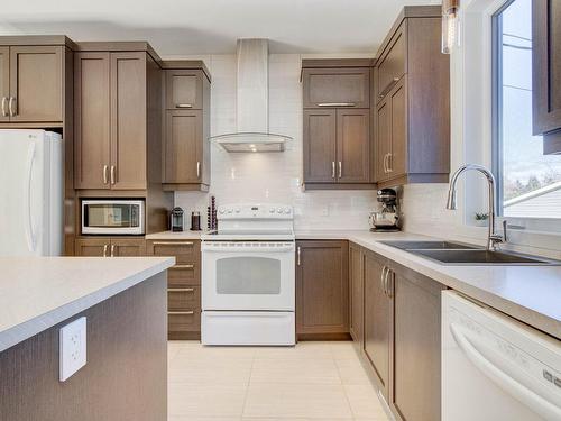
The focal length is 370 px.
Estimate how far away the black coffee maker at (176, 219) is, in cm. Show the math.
Edges: (177, 206), (176, 231)
True size: about 23.6 cm
Size in the image = sqrt((177 - 176)^2 + (231 - 206)^2) = 25 px
Depth = focal length * true size / size in the image = 370 * 23.6 / 25 = 349.3 cm
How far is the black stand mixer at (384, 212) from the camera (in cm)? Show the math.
Edges: (385, 187), (385, 230)
True size: about 38.6 cm
Size in the image = 230 - 187 = 43 px
Depth = focal length * true size / size in the image = 370 * 38.6 / 43 = 332.1 cm
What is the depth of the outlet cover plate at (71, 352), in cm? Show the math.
Edges: (86, 316), (60, 381)
True size: about 14.4 cm
Size in the image = sqrt((86 - 60)^2 + (381 - 316)^2) = 70 px
Depth = focal length * true size / size in the image = 370 * 14.4 / 70 = 76.1 cm
